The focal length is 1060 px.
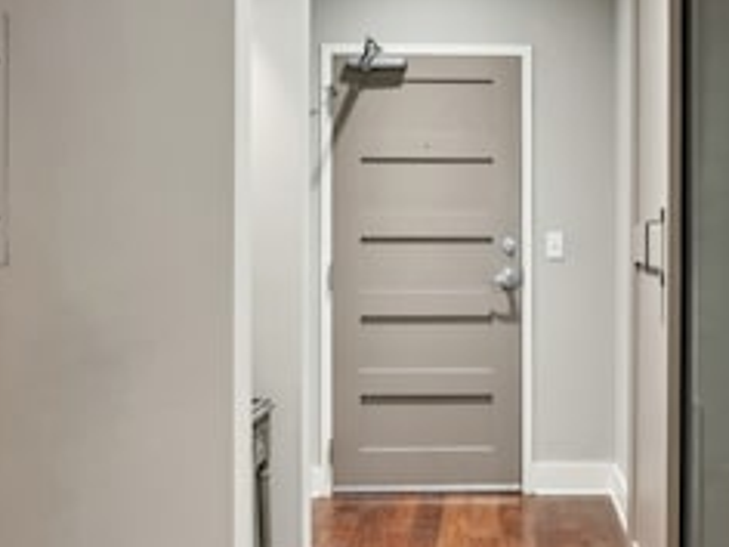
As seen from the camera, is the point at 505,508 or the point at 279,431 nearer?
the point at 279,431

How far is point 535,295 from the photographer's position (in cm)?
477

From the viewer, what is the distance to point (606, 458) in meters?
4.76

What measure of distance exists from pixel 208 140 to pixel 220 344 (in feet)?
1.50

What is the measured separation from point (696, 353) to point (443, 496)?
7.46 feet

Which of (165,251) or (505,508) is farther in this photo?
(505,508)

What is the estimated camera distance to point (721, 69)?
8.94ft

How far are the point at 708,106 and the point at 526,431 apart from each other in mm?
2386

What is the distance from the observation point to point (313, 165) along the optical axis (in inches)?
191

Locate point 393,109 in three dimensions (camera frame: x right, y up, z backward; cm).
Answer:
(15, 75, -484)

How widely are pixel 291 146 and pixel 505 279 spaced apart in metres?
1.69

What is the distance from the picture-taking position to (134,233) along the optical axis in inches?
97.4

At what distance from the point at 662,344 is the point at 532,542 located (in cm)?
135

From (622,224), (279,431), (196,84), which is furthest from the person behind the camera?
(622,224)

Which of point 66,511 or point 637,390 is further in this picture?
point 637,390

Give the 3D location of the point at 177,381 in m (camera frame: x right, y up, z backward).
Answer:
(-0.40, -0.24, -2.48)

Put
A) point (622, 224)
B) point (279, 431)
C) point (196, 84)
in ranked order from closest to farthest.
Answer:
1. point (196, 84)
2. point (279, 431)
3. point (622, 224)

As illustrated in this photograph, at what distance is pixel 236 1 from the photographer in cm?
245

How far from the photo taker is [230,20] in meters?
2.44

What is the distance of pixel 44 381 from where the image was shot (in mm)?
2494

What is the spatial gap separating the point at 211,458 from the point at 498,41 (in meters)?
2.85

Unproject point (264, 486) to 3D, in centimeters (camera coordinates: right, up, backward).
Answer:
(-27, -60, -313)

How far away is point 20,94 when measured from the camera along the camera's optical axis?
8.16ft
